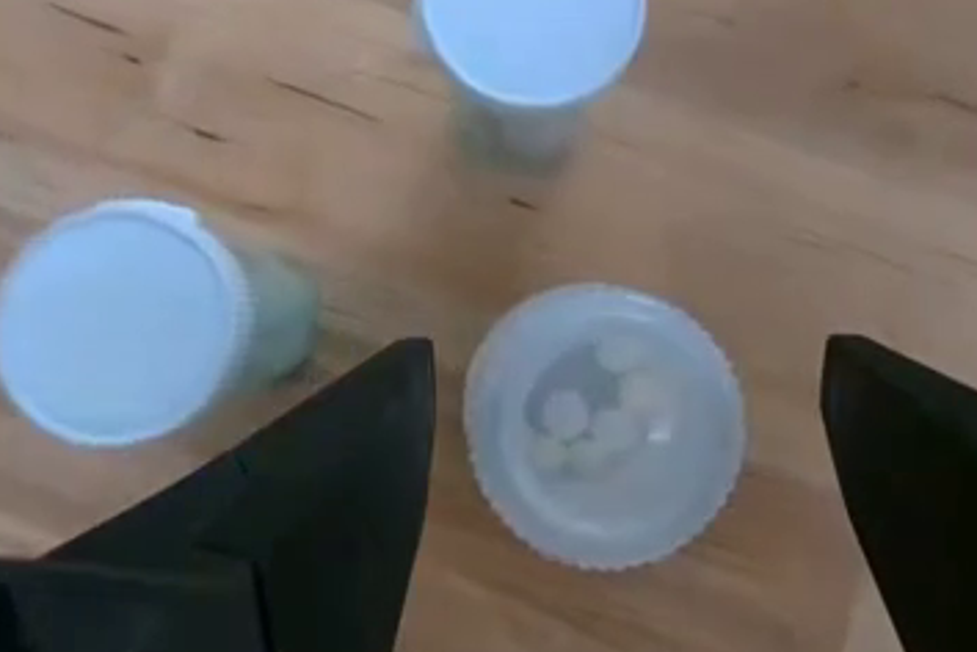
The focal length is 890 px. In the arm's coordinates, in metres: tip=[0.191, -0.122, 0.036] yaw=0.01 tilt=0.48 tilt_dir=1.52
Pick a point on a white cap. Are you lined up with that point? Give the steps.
White cap: pixel (117, 324)
Spot straight below the gripper: (608, 355)
Error right in the image ≈ -0.057 m
Error up in the image ≈ 0.005 m
Image right, in the arm's axes = (cos(yaw), sin(yaw)) = (cos(0.01), sin(0.01)) = (1.000, 0.010)
Image up, in the arm's axes = (-sin(yaw), cos(yaw)) = (-0.010, 1.000)
Move = error right × image right + error up × image up = -0.057 × (1.000, 0.010) + 0.005 × (-0.010, 1.000) = (-0.057, 0.004) m
Target = tip + move = (0.191, -0.122) + (-0.057, 0.004) = (0.134, -0.118) m
Distance to move = √((-0.057)² + 0.004²) = 0.057 m
Lined up (within 0.02 m)? 0.057 ≥ 0.02, so no
